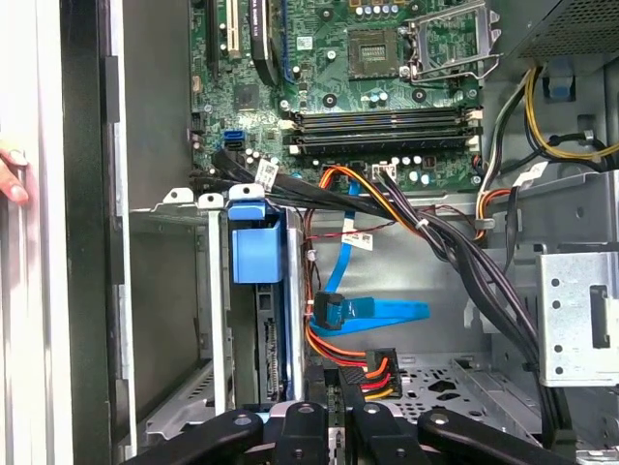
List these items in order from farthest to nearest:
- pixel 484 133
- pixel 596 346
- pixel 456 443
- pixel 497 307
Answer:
pixel 484 133 > pixel 497 307 > pixel 596 346 > pixel 456 443

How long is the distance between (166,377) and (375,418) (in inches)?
7.43

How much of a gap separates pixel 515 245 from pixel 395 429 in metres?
0.188

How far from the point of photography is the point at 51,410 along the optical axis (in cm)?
35.6

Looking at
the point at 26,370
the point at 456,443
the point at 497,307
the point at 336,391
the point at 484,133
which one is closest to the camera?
the point at 456,443

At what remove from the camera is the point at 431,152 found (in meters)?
0.317

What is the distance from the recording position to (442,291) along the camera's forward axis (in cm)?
33.4

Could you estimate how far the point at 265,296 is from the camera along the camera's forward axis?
0.625 ft

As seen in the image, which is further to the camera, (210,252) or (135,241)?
(135,241)

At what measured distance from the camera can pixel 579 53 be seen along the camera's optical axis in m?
0.283

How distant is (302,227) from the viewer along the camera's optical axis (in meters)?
0.268

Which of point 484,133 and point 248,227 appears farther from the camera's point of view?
point 484,133

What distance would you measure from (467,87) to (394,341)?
0.735 ft

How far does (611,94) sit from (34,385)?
1.878ft

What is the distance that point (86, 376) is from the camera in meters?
0.173

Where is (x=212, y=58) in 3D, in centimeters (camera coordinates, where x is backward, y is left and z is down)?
(-32.2, 8.0, -15.0)

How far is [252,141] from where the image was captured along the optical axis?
1.072 ft

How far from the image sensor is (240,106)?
0.328 metres

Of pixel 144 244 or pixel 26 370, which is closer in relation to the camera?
pixel 144 244

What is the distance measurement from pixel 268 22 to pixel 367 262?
0.663ft

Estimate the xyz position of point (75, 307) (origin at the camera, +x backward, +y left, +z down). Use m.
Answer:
(-0.173, 0.105, 0.032)

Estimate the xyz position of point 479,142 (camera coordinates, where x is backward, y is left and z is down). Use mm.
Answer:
(-315, -142, -77)

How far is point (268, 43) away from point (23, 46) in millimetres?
267
